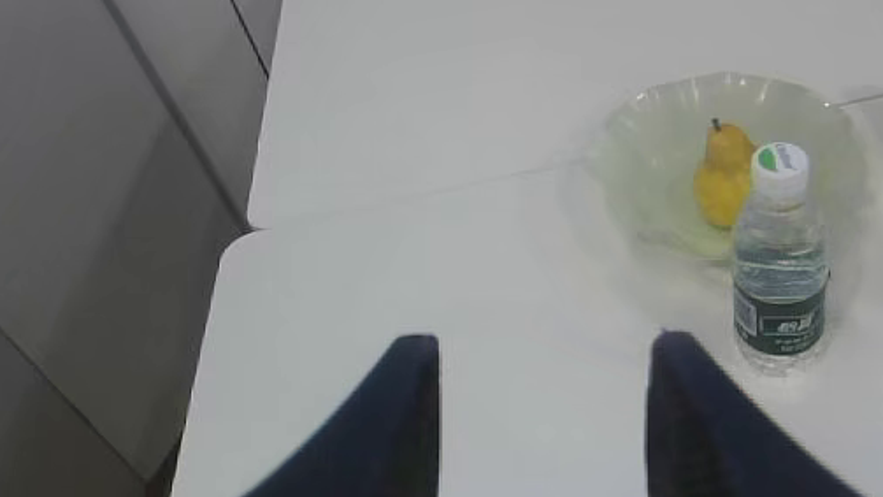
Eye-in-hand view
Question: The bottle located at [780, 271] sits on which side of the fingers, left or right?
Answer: right

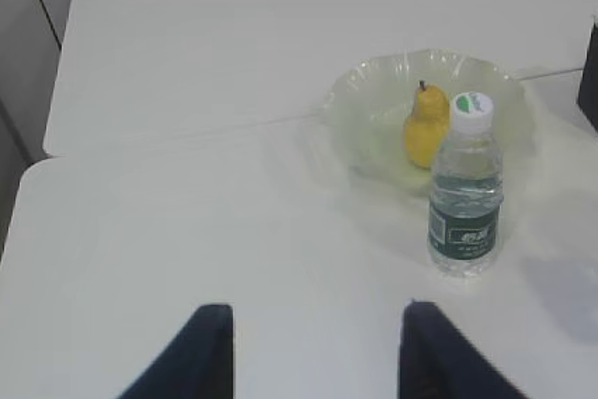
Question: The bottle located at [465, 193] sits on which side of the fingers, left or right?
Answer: right

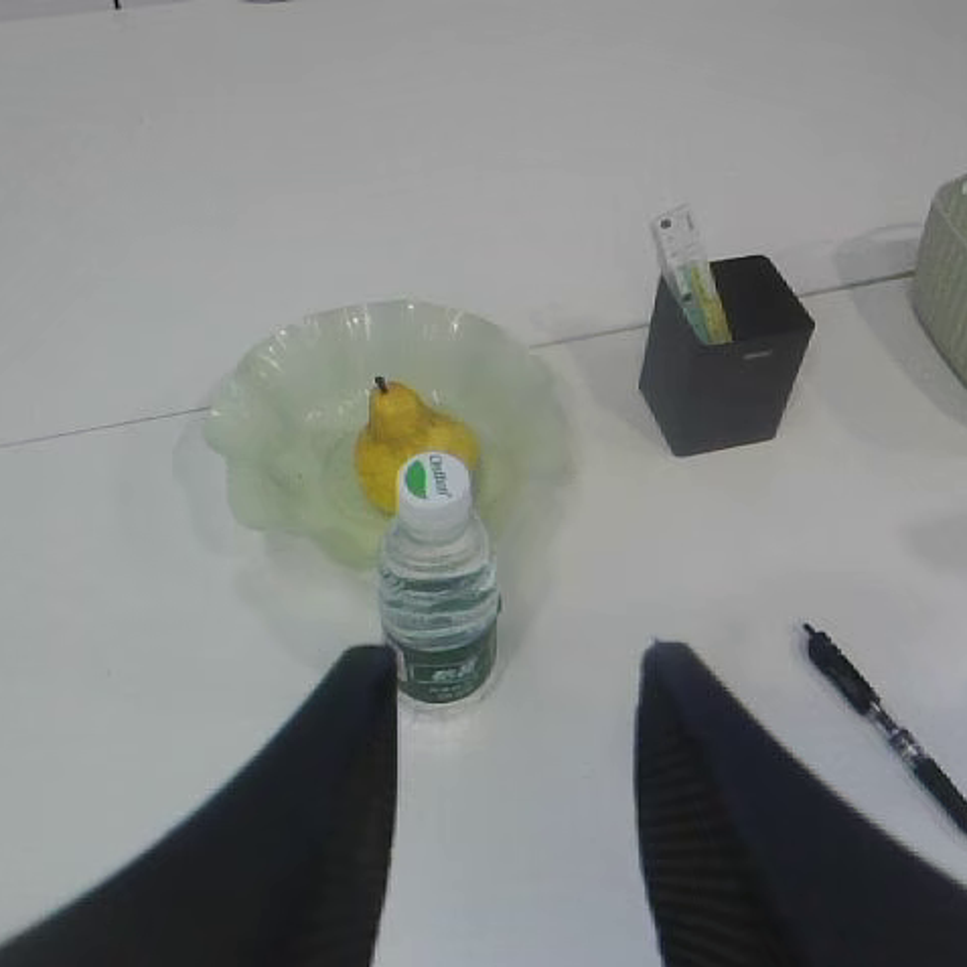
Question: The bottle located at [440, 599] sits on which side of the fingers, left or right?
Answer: left

